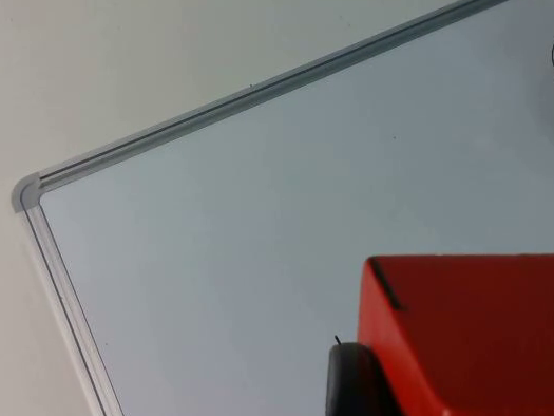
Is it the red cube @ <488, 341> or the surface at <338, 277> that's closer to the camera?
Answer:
The closer one is the red cube @ <488, 341>.
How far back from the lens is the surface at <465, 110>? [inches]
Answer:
Depth: 20.1in.
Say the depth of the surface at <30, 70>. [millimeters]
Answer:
Estimated at 513mm.
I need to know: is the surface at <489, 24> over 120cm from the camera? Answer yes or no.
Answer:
No
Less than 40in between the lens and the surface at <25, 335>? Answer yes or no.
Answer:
Yes
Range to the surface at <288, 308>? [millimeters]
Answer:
Depth: 440mm.
